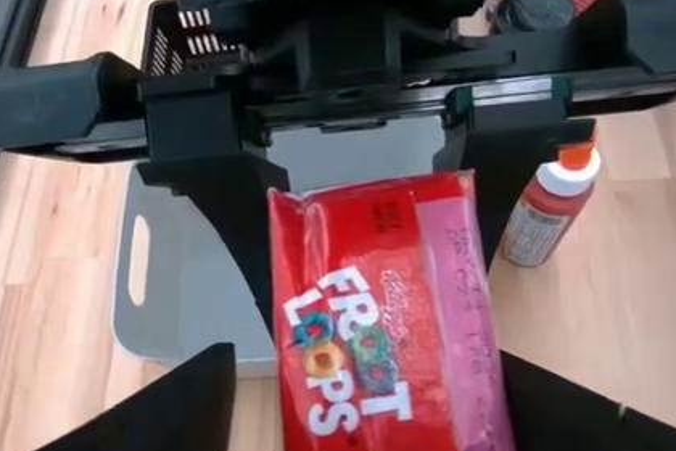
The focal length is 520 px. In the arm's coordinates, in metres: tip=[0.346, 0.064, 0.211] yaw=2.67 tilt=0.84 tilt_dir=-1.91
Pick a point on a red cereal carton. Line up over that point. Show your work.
Red cereal carton: at (391, 388)
Spot straight below the gripper: (354, 370)
Offset right in the picture ≈ 0.007 m
Offset up in the picture ≈ -0.010 m
Picture right, in the arm's axes = (cos(yaw), sin(yaw)) = (cos(2.67), sin(2.67)) = (-0.891, 0.454)
Picture up, in the arm's axes = (-sin(yaw), cos(yaw)) = (-0.454, -0.891)
Move = offset right × picture right + offset up × picture up = 0.007 × (-0.891, 0.454) + (-0.010) × (-0.454, -0.891) = (-0.002, 0.012) m
New position = tip + move = (0.346, 0.064) + (-0.002, 0.012) = (0.344, 0.076) m
Length of the move = √((-0.002)² + 0.012²) = 0.012 m
Lined up to begin with (within 0.02 m)? 0.012 < 0.02, so yes
